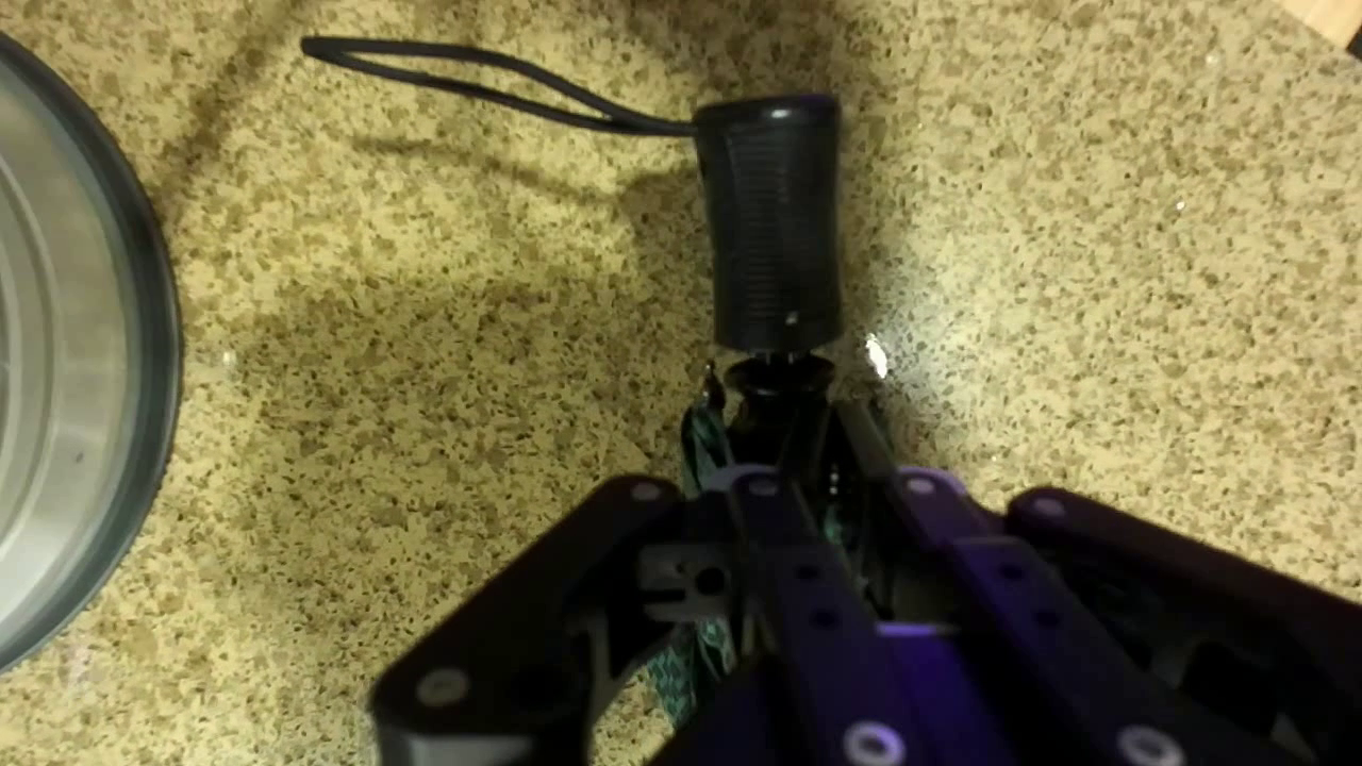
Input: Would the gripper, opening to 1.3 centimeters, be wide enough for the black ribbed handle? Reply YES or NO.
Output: NO
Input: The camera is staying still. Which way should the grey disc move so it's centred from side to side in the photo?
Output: right
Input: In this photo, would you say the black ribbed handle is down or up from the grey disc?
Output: up
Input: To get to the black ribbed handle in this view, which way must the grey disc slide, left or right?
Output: right
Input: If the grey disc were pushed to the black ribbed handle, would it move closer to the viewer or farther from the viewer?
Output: closer
